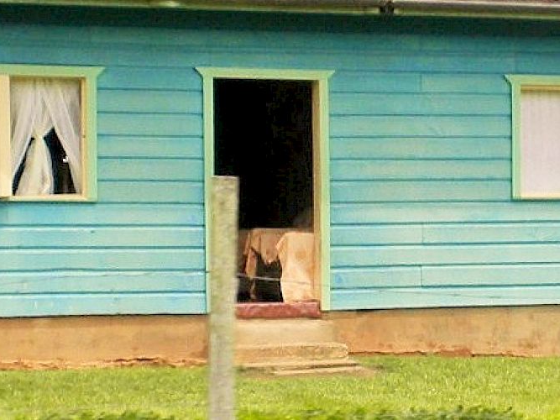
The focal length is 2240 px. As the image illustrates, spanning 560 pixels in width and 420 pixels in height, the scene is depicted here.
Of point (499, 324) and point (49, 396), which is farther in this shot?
point (499, 324)

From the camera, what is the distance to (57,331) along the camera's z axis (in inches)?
663

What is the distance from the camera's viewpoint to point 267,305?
1759 cm

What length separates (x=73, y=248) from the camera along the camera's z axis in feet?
55.3

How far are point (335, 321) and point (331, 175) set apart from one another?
116 cm

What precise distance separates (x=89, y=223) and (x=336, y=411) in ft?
17.8

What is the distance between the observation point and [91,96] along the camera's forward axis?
16800 mm

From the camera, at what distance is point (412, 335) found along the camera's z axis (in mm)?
18178

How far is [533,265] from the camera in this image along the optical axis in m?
18.6

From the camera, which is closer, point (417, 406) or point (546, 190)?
point (417, 406)

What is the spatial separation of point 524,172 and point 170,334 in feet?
11.1

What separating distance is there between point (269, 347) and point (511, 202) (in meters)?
2.66

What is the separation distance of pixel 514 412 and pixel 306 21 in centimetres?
602

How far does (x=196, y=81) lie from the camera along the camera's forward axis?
17.2 meters

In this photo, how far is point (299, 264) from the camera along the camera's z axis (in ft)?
58.9

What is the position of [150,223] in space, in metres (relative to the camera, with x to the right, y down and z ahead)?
(-0.99, 0.11, 17.08)

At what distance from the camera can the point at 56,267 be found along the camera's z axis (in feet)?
55.2

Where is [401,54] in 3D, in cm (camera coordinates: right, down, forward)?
(97, -124, 1795)

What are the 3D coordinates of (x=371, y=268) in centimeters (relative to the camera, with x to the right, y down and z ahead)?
(73, 47, 1800)

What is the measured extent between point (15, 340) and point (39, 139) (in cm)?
153

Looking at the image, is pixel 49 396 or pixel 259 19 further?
pixel 259 19
